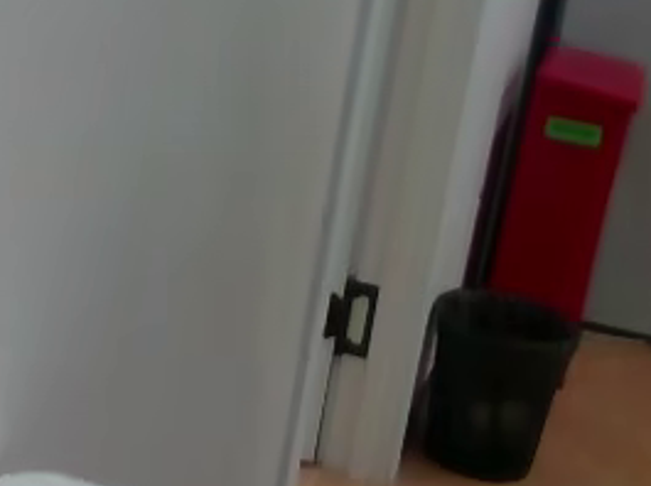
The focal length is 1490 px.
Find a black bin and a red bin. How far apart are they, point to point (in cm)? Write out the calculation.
Black bin: pixel (502, 381), depth ≈ 228.7 cm
Red bin: pixel (566, 185), depth ≈ 269.5 cm
Gap across the image ≈ 36.2 cm
Depth gap = 269.5 − 228.7 = 40.8 cm
Distance = √(gap across the image² + depth gap²) = √(36.2² + 40.8²) = 54.5 cm
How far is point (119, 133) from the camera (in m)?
0.799
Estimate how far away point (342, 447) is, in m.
2.260
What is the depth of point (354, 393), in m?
2.228
